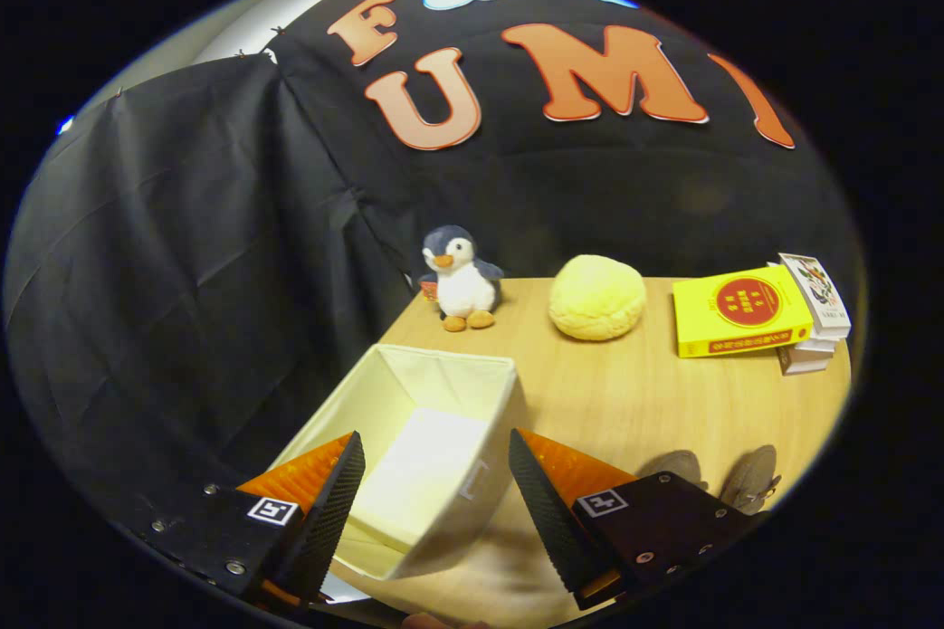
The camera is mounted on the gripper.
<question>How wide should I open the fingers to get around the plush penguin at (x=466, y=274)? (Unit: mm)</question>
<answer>Somewhere near 129 mm.</answer>
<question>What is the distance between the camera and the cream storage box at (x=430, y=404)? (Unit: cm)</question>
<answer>Its depth is about 44.5 cm.</answer>
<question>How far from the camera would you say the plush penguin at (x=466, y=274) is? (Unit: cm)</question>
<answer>Its depth is about 57.0 cm.</answer>
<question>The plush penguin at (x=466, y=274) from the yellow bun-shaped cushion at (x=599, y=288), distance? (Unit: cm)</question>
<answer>Estimated: 25.6 cm.</answer>
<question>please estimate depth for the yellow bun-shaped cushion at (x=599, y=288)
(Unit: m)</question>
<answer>0.406 m, roughly.</answer>
